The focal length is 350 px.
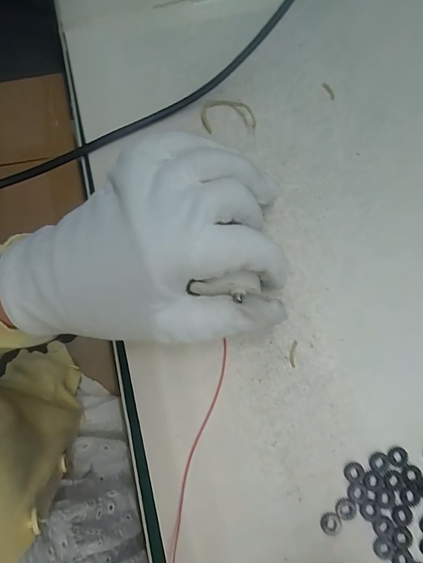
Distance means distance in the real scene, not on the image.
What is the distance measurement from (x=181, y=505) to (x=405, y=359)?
14.7 centimetres

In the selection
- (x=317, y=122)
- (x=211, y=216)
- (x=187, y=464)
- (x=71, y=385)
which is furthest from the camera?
(x=71, y=385)

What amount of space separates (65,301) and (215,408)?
0.10m

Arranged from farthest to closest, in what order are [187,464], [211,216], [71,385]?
[71,385]
[187,464]
[211,216]

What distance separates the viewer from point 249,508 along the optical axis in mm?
187

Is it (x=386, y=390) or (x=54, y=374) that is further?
(x=54, y=374)

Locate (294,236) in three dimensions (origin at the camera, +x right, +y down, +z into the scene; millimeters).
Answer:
(51, -27, 215)

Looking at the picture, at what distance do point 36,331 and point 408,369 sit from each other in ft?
0.68

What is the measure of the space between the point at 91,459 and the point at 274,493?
0.18 metres

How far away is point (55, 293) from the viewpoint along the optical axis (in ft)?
0.56

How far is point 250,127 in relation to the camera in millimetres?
228

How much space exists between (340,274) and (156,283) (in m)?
0.11

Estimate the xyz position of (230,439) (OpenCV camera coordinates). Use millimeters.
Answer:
(10, 87, 193)

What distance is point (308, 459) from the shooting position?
0.19m

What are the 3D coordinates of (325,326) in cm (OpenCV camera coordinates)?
(6.7, 2.6, 20.5)

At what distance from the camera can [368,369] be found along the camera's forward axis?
0.20 metres

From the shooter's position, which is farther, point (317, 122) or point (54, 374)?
point (54, 374)

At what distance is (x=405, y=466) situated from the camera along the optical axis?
19.1cm

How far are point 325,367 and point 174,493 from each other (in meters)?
0.11

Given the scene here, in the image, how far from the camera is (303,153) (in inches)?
8.81

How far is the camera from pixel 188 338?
0.18 meters

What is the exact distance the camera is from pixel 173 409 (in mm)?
197

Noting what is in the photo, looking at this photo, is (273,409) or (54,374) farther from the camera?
(54,374)
